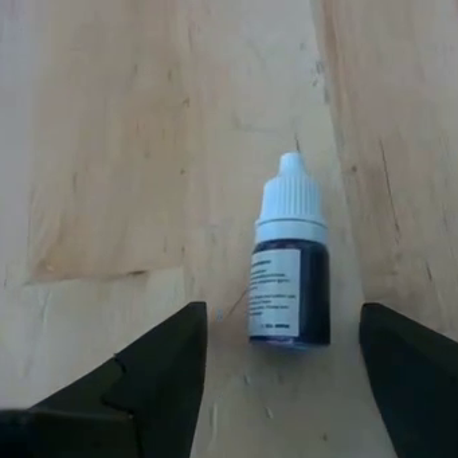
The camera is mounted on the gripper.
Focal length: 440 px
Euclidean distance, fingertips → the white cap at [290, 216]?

Approx. 1.2 inches

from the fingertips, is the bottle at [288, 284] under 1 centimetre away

No

